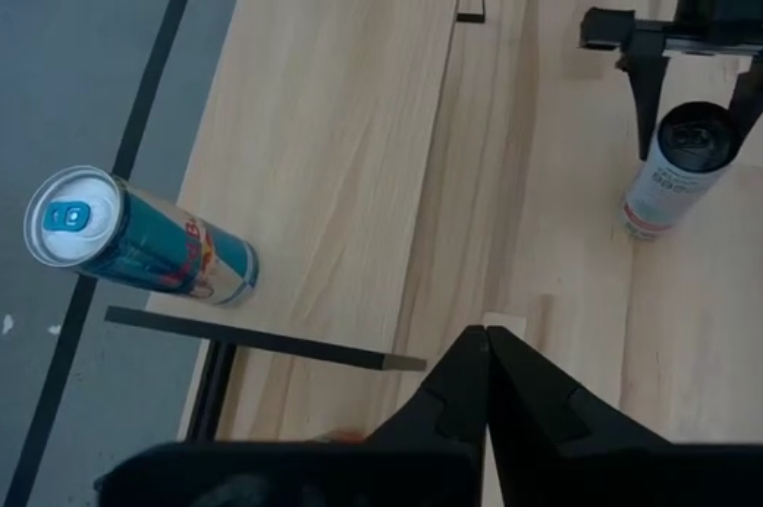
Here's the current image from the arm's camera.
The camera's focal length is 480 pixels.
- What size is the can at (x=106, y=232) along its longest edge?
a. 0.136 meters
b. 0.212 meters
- a
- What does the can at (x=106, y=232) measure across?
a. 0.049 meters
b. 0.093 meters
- a
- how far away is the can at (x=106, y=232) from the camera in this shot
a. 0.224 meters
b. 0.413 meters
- a
